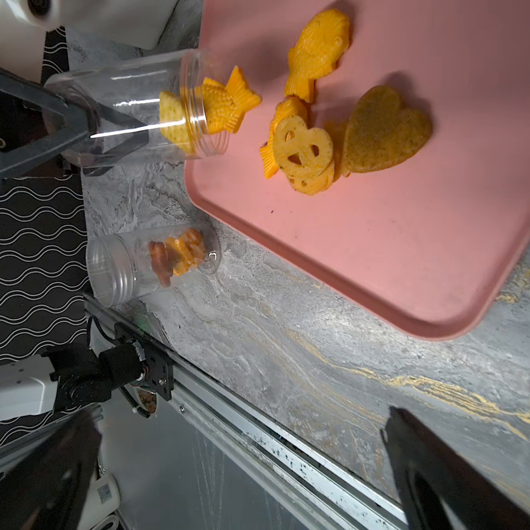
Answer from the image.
<question>Which side should I shove the jar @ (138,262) from, left or right, so it slides out of the frame across the closer side edge?</question>
<answer>Right</answer>
<question>If the camera were level and pointing due north, would the jar be toward the west or east?</question>
<answer>West</answer>
